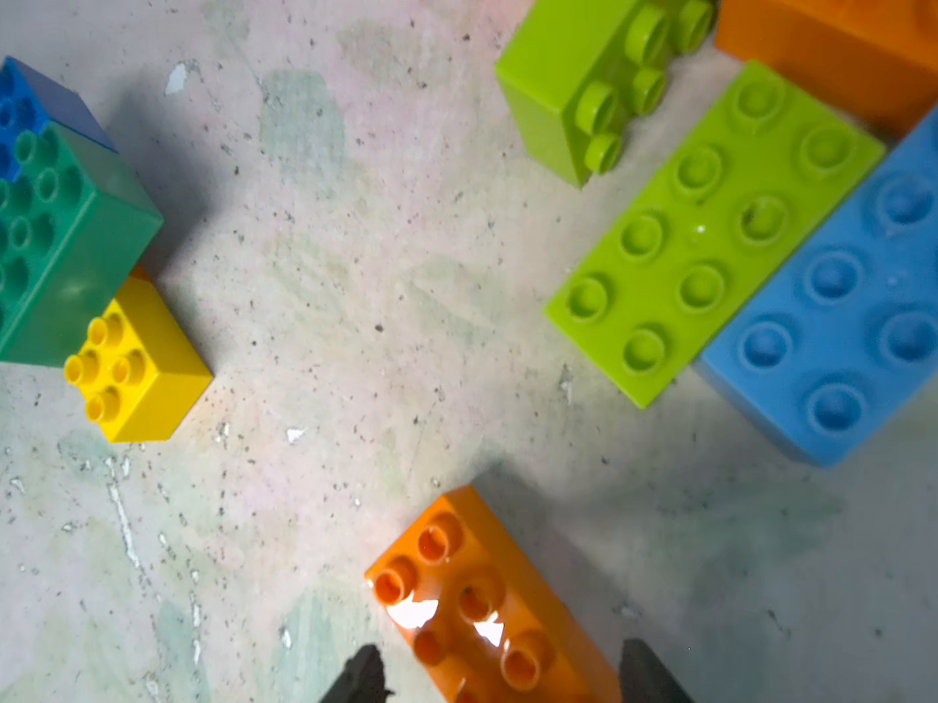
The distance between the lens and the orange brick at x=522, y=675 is 10.3 cm.
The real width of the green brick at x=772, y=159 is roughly 3.1 cm.
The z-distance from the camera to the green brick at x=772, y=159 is 8.8 cm.
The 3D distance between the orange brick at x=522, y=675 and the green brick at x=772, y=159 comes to 11.6 cm.
